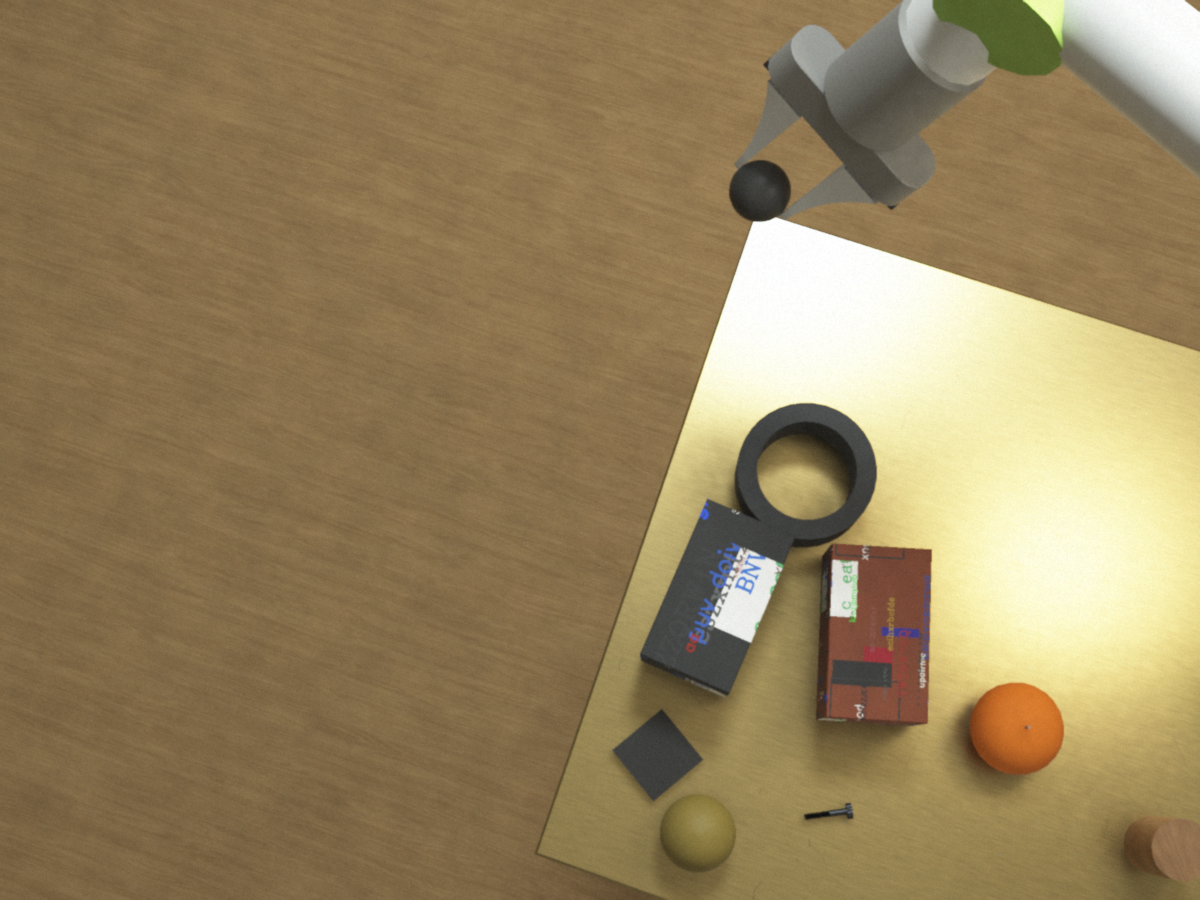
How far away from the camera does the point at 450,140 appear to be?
2.317 meters

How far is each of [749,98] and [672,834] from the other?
4.575ft

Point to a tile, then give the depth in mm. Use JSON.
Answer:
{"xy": [657, 755], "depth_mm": 1224}

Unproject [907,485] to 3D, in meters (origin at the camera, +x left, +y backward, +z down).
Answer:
(-0.242, -1.265, 0.028)

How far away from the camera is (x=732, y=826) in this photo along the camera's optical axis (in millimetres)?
1182

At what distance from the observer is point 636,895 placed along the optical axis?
6.911ft

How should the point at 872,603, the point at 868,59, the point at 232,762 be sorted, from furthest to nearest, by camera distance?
the point at 232,762
the point at 872,603
the point at 868,59

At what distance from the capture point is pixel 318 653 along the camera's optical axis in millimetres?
2183

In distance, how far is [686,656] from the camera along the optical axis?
1.170 metres

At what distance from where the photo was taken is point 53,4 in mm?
2381

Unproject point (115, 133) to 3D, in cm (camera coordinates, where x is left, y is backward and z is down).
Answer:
(70.6, -233.8, -46.1)

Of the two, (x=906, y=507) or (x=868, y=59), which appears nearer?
(x=868, y=59)

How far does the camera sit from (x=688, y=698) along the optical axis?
48.82 inches

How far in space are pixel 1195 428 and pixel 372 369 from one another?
1270mm

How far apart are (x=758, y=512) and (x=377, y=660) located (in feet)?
3.530

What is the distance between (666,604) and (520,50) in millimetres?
1364

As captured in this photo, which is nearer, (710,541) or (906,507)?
(710,541)

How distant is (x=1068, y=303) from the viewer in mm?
2237
